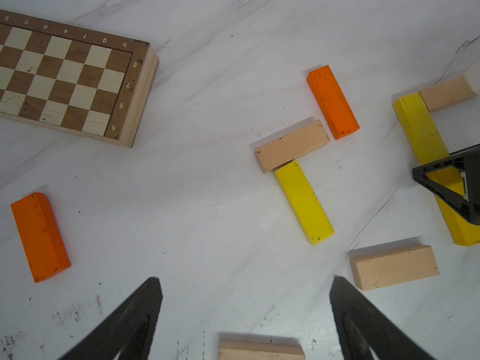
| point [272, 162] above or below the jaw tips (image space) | above |
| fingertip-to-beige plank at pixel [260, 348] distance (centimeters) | 16 |
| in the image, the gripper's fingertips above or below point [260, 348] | above |
